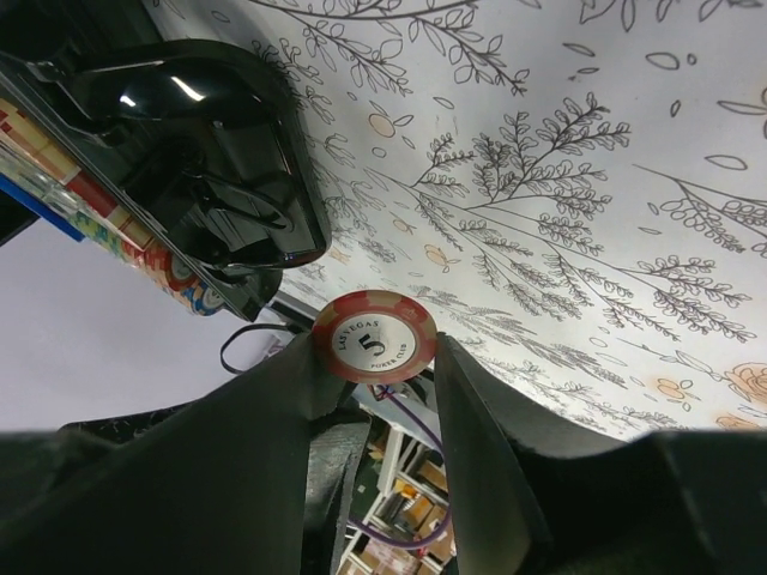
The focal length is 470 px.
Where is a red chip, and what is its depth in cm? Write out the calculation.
Location: (374, 336)
Opposite edges: (313, 337), (435, 337)
Size in pixels = 435 − 313 = 122 px
Actual size ≈ 3.8 cm
Depth = focal length × actual size / size in pixels = 470 × 3.8 / 122 = 14.6 cm
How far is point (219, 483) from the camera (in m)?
0.077
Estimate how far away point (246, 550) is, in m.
0.085
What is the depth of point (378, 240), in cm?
21.4
